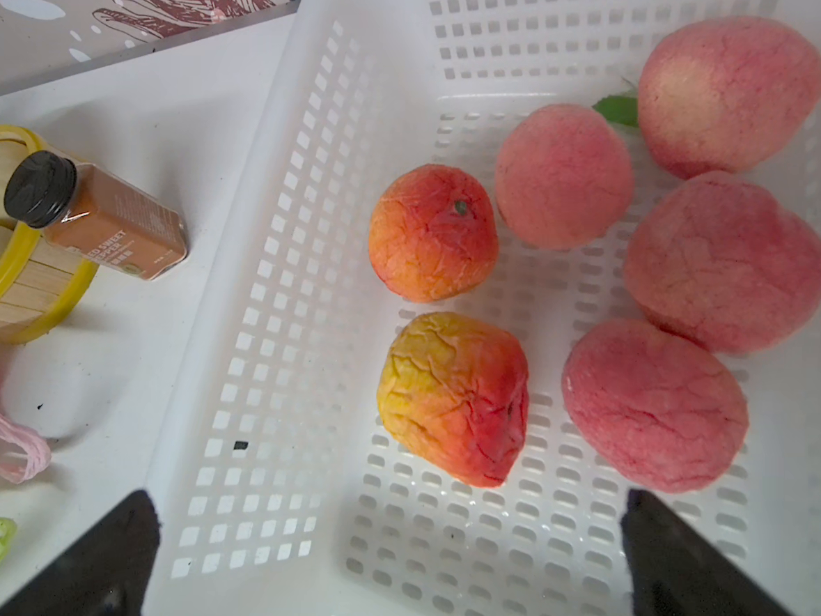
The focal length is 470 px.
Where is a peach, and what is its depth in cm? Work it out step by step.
Location: (455, 371)
Edges: (383, 369), (527, 422)
Span in the image = sqrt((527 - 383)**2 + (422 - 369)**2) = 153 px
True span ~ 6.7 cm
Depth = focal length * true span / span in the image = 470 * 6.7 / 153 = 20.6 cm
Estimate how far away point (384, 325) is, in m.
0.279
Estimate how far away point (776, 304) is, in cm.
17.0
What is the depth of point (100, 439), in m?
0.332
